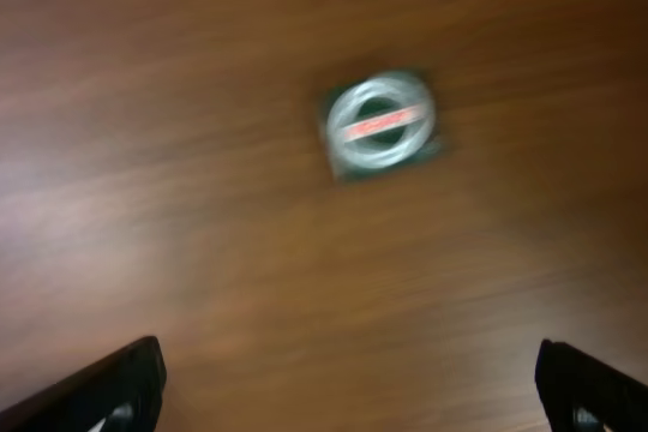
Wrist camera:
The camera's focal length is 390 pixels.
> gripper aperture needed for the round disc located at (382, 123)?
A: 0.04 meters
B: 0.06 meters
B: 0.06 meters
